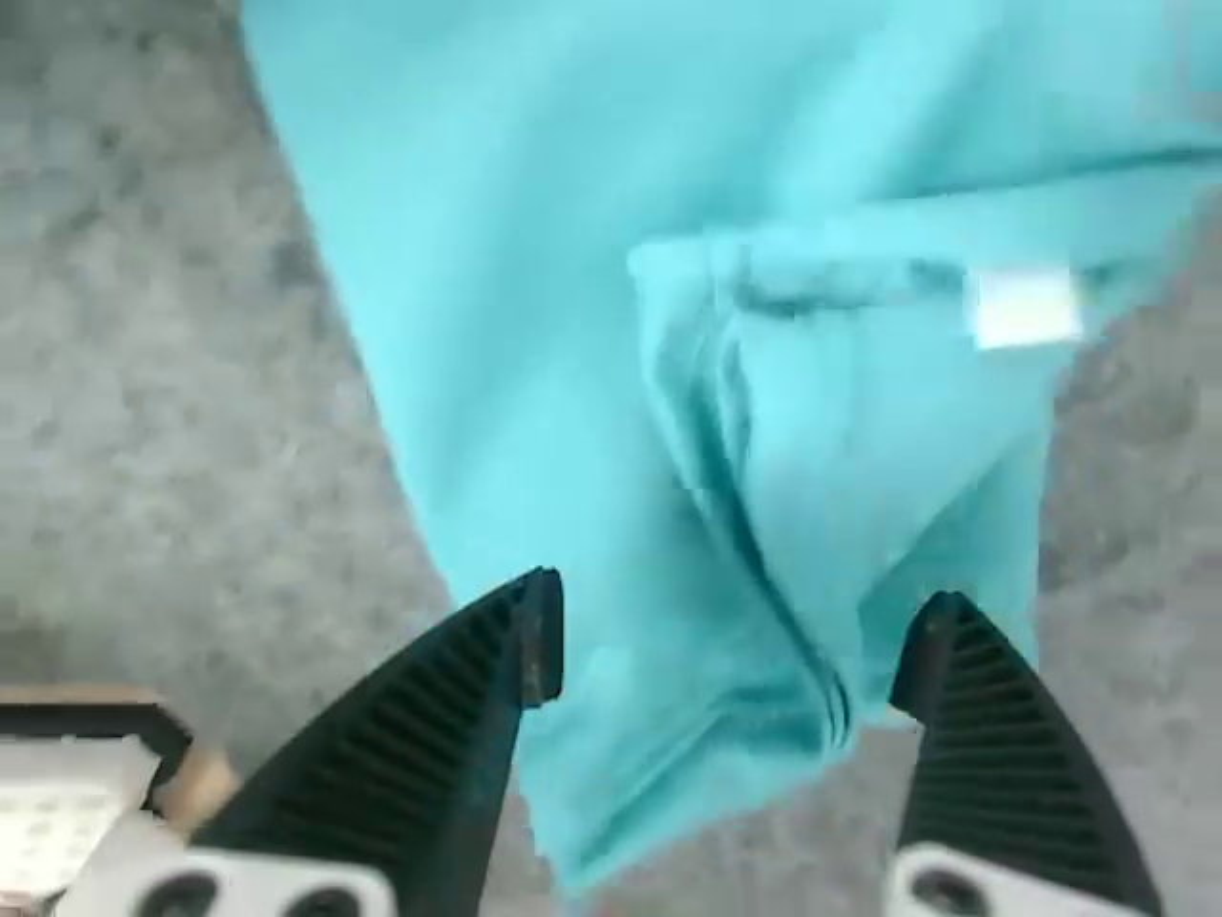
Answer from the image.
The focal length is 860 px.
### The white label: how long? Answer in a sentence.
From one end to the other, the white label is roughly 2 cm.

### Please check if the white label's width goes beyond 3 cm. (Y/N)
N

